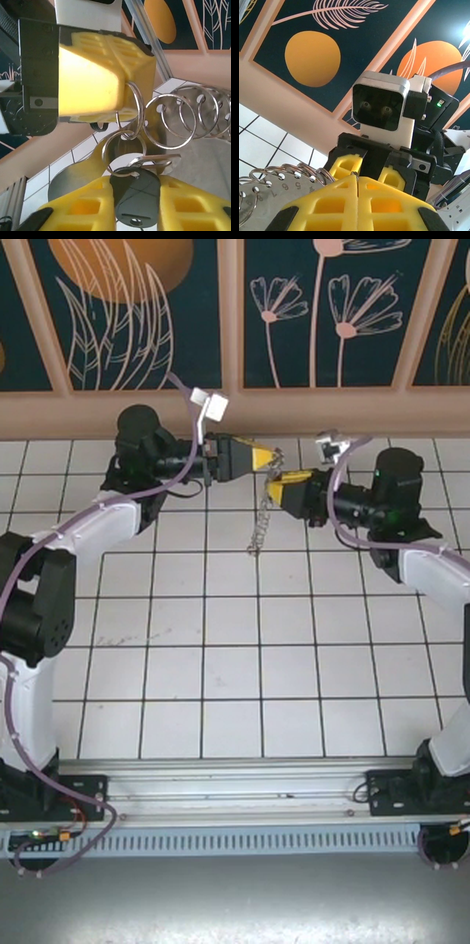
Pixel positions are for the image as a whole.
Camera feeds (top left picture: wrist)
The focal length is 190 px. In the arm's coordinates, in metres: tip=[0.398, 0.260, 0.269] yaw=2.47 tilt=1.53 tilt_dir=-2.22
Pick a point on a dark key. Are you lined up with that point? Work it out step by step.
Dark key: pixel (137, 197)
Where the gripper would land if lowered vertically: (136, 187)
Error right in the picture ≈ 0.001 m
Error up in the picture ≈ -0.006 m
Picture right, in the arm's axes = (cos(yaw), sin(yaw)) = (cos(2.47), sin(2.47)) = (-0.783, 0.622)
Picture up, in the arm's axes = (-sin(yaw), cos(yaw)) = (-0.622, -0.783)
Move = error right × picture right + error up × picture up = 0.001 × (-0.783, 0.622) + (-0.006) × (-0.622, -0.783) = (0.003, 0.005) m
Goal = tip + move = (0.398, 0.260) + (0.003, 0.005) = (0.401, 0.265) m
Distance to move = √(0.003² + 0.005²) = 0.006 m
Lined up (within 0.02 m)? 0.006 < 0.02, so yes
